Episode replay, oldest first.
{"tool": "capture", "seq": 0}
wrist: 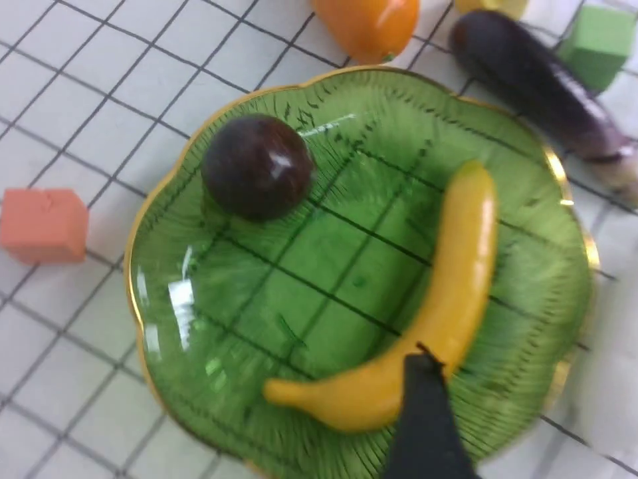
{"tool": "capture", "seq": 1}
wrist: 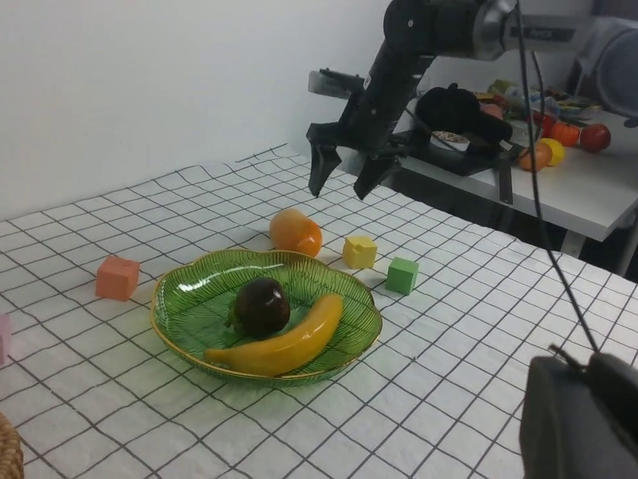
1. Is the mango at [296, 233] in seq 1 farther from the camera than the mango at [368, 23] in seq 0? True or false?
true
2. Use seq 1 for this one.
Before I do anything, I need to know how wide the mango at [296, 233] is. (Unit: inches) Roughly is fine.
3 inches
